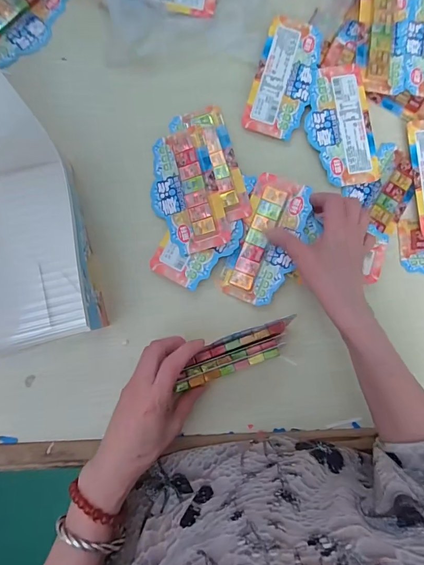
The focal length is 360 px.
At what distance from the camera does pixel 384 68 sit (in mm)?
435

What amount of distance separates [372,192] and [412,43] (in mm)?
194

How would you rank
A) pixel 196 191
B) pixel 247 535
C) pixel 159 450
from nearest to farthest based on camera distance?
1. pixel 247 535
2. pixel 159 450
3. pixel 196 191

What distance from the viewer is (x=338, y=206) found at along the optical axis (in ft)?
1.22

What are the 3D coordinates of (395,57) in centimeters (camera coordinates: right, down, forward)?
(22.8, -28.0, 44.5)

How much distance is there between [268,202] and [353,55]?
22.1 centimetres

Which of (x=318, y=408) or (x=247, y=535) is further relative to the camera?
(x=318, y=408)

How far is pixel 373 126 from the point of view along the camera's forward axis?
45.3 centimetres

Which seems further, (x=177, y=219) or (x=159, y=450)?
(x=177, y=219)

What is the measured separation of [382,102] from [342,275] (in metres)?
0.26

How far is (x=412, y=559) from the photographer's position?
0.20 metres

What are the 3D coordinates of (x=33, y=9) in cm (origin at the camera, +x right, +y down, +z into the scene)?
(-21.3, -32.7, 41.5)

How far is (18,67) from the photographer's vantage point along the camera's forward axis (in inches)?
16.02

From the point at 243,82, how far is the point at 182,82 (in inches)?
2.94

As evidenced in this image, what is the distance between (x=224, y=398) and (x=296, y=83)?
0.39 m

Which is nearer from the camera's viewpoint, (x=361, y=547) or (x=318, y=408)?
(x=361, y=547)

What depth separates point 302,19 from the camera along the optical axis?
0.44m

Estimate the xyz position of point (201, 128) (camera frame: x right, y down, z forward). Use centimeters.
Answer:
(-1.3, -18.0, 41.4)

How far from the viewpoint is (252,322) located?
0.42 meters

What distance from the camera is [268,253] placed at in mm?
413

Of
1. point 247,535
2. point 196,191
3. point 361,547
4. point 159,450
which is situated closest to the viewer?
point 361,547

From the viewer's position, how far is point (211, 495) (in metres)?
0.32

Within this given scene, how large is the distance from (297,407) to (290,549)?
0.21 metres
